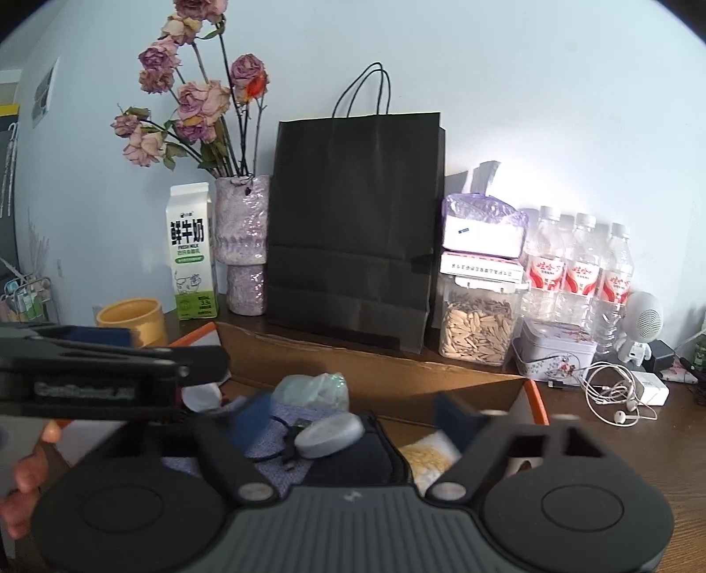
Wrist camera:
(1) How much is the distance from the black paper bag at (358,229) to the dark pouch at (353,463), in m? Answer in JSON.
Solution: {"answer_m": 0.347}
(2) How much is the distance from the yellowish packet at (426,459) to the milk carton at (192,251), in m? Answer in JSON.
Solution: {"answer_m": 0.480}
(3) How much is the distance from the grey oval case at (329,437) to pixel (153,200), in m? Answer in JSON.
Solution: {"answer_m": 0.833}
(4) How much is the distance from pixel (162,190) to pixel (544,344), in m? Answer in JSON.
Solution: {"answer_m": 0.877}
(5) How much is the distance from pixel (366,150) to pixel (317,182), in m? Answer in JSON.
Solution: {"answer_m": 0.088}
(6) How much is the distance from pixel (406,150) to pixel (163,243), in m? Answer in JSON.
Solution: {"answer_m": 0.673}
